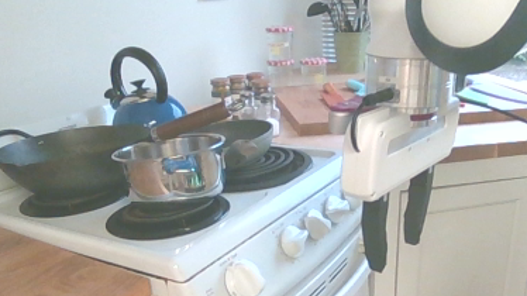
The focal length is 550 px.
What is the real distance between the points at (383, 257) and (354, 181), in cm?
11.2
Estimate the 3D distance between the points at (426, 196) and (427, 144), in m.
0.074
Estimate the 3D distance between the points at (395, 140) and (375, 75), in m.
0.066
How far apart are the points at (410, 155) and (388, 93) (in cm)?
7.5
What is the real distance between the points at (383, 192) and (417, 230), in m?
0.126
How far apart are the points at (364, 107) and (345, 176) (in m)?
0.067
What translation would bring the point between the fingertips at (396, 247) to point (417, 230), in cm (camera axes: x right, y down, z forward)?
3.0, -1.9, 2.2
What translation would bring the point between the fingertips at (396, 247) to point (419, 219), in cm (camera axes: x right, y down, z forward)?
3.0, -3.2, 1.6
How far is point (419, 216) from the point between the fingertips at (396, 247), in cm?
4.8
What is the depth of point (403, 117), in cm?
54.0
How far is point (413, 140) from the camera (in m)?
0.570
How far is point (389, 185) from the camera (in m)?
0.565
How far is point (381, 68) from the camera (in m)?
0.535
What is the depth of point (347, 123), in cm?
52.1
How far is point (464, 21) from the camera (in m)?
0.396
